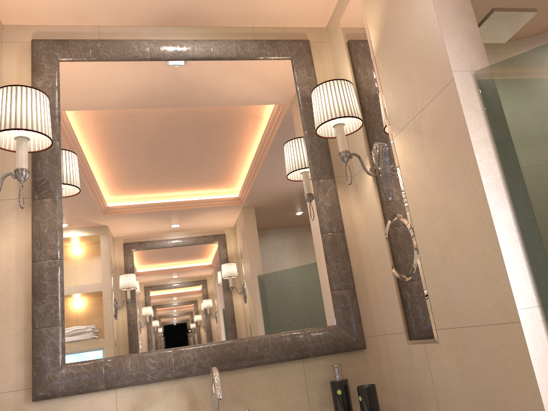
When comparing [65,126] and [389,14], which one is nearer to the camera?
[389,14]

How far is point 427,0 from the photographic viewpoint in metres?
1.36

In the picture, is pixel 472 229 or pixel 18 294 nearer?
pixel 472 229

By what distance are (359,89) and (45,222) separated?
1.25 meters

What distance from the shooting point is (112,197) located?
5.64 ft

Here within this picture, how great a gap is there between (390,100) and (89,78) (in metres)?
1.14

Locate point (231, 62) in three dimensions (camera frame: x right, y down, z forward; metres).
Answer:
(-0.18, -0.60, 1.98)

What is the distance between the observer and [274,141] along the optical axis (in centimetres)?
192

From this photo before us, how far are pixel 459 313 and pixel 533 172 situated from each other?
348cm

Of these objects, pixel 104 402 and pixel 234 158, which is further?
pixel 234 158

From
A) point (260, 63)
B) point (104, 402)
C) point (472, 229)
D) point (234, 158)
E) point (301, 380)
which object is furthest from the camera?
point (260, 63)

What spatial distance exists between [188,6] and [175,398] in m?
1.48

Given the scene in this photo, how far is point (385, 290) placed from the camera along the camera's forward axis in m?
1.78

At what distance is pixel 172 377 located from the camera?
1.57 meters

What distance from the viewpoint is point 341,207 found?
191cm

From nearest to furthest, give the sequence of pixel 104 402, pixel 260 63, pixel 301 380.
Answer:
pixel 104 402
pixel 301 380
pixel 260 63

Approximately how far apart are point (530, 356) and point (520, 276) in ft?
0.60

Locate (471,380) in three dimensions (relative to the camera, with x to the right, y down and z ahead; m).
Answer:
(0.54, 0.48, 1.30)

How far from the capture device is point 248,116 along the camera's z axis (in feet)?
6.32

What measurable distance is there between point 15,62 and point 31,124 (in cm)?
56

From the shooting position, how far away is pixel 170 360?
5.18 ft

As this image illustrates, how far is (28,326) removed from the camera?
5.13 feet

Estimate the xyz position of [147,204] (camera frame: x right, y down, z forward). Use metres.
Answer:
(-0.46, 0.00, 1.74)
